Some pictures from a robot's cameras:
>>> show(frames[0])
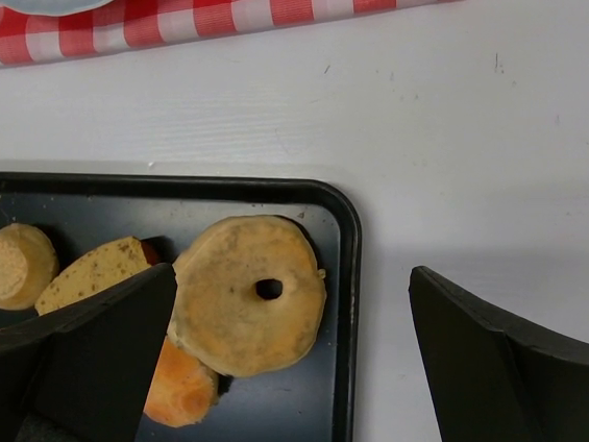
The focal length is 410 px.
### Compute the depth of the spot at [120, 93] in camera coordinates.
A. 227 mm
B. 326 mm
B

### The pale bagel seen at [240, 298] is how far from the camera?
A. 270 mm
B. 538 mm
A

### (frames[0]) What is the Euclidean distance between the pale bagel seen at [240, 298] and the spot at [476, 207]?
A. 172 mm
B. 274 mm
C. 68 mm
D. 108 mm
A

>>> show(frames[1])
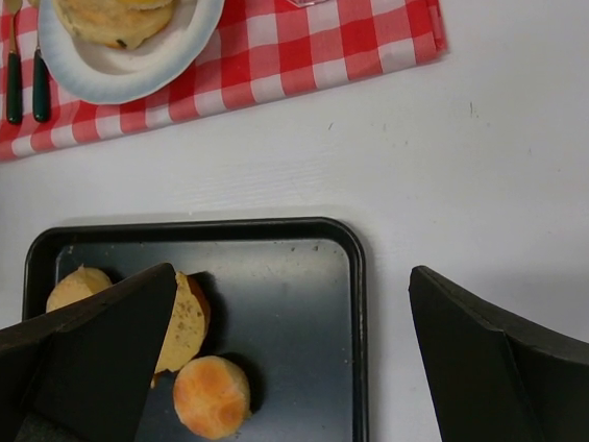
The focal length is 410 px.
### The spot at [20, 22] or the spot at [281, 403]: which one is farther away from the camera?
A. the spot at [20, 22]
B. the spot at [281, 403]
A

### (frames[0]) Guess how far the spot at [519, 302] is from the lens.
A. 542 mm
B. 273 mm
B

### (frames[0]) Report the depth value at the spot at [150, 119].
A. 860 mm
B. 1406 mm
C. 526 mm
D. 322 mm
D

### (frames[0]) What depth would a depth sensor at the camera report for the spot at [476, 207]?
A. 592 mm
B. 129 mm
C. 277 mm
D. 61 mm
C

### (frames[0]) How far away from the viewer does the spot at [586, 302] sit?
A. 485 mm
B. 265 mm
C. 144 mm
B

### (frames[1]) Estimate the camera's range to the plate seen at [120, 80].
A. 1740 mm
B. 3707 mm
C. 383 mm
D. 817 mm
C

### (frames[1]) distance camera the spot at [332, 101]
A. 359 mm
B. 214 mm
A

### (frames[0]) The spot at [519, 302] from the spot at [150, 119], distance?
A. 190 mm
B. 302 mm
B

